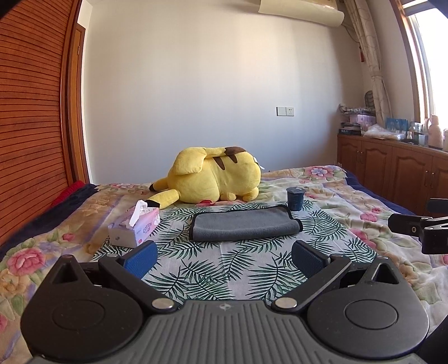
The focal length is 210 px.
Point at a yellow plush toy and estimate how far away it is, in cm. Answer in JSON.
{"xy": [201, 173], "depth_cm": 77.8}
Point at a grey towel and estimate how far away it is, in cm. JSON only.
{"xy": [271, 221], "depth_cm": 55.8}
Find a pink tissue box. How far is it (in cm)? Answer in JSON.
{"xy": [122, 235], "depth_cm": 45.6}
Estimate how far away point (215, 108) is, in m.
1.657
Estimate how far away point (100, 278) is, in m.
0.082
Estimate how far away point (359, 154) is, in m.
1.496
